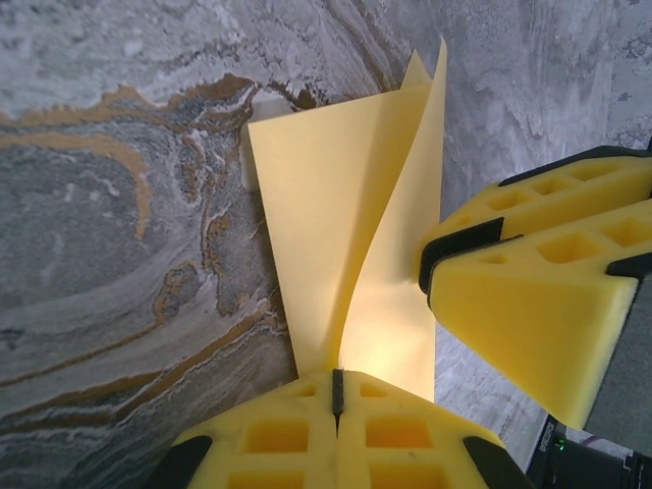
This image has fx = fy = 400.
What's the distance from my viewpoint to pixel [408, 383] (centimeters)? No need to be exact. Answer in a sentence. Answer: Its depth is about 12 cm.
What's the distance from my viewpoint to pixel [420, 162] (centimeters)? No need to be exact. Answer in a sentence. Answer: Its depth is about 11 cm.
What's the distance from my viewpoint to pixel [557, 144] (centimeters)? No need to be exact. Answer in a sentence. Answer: Its depth is about 29 cm.
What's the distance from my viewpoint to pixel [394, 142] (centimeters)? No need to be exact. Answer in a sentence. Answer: Its depth is about 11 cm.
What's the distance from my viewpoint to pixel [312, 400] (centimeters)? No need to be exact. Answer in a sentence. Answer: Its depth is about 7 cm.
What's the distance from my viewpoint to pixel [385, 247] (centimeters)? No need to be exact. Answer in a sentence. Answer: Its depth is about 10 cm.
